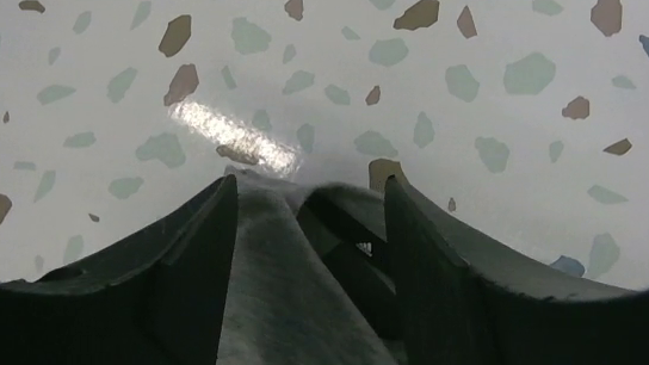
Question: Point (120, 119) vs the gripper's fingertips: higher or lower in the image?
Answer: higher

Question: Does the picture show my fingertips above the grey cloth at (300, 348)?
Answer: yes

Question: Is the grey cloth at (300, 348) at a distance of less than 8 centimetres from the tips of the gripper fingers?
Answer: yes

